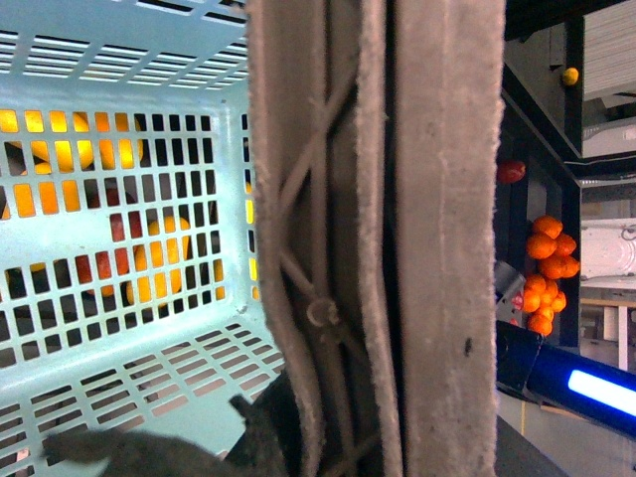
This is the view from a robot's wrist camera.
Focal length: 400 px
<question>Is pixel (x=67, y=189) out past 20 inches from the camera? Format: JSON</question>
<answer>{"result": false}</answer>
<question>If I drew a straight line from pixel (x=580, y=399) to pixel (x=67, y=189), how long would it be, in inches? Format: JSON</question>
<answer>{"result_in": 17.2}</answer>
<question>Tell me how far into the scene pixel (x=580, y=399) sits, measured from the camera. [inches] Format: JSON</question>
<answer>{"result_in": 13.0}</answer>
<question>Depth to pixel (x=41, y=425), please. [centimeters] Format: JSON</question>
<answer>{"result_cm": 25.4}</answer>
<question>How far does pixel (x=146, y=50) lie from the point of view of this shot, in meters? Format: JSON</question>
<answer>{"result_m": 0.222}</answer>
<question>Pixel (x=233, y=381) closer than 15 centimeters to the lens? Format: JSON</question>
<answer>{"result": false}</answer>
